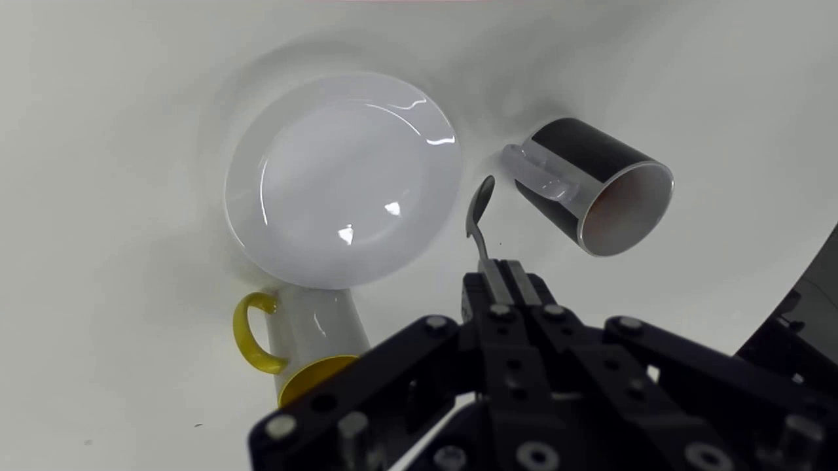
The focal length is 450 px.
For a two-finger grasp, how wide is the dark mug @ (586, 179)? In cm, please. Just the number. 8.2
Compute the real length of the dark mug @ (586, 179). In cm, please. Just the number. 13.0
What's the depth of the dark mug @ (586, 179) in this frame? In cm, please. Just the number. 34.0
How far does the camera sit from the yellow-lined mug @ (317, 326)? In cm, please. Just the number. 36.1
